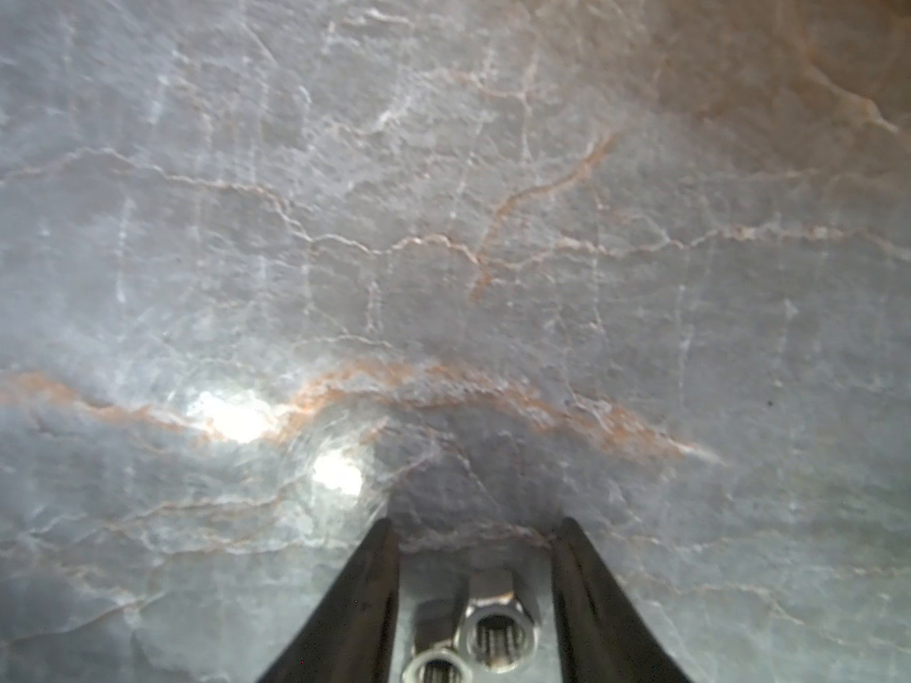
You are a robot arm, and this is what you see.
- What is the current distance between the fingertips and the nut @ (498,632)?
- Estimated at 19 millimeters.
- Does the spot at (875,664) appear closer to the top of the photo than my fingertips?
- No.
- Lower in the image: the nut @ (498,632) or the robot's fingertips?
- In the image, the nut @ (498,632) appears lower than the robot's fingertips.
